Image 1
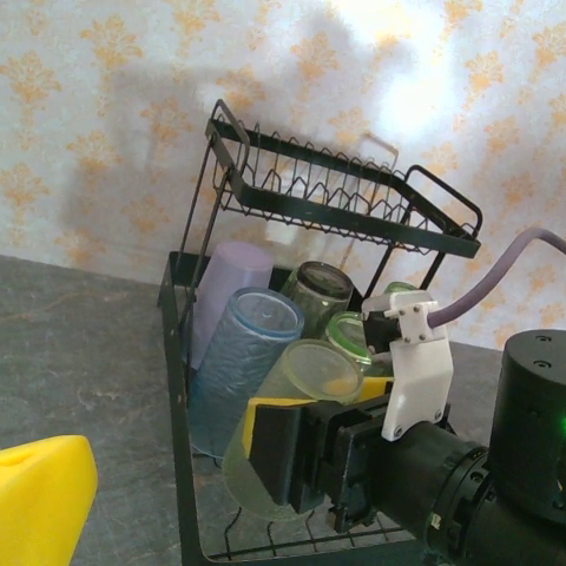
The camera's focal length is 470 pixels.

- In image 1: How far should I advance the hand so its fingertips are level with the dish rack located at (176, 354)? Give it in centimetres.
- 31.3 centimetres
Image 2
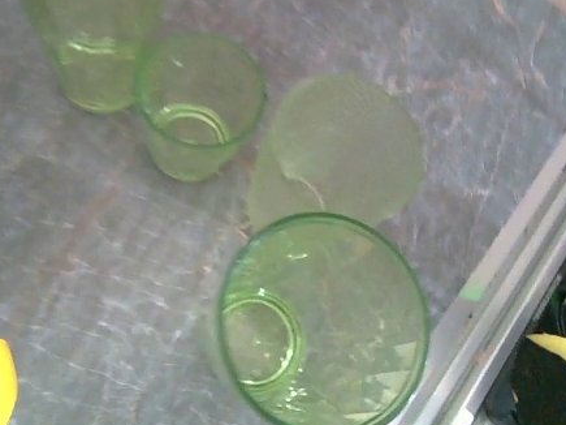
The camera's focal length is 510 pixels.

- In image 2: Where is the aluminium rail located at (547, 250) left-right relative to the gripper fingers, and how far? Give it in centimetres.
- right by 21.6 centimetres
